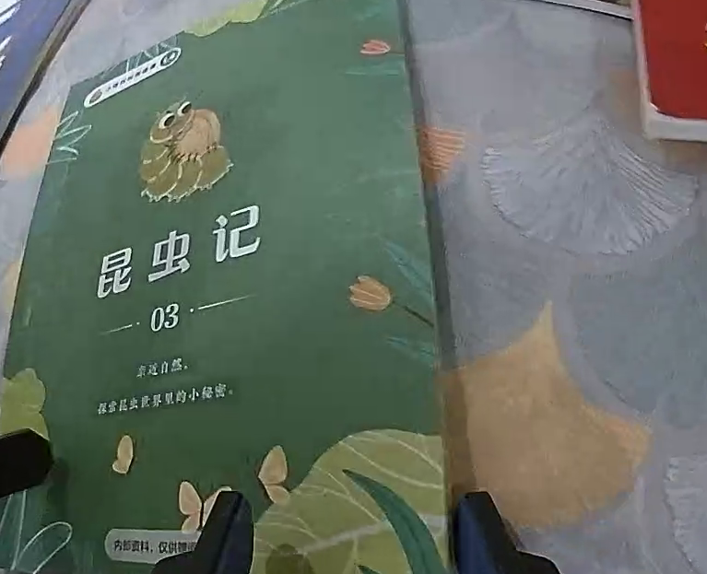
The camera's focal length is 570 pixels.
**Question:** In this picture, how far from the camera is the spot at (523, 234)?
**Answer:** 5.4 inches

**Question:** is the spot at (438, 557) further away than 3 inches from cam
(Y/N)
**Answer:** Y

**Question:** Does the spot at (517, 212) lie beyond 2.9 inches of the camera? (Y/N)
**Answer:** Y

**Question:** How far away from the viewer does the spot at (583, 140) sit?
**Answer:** 5.5 inches

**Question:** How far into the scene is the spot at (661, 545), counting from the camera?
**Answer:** 3.8 inches

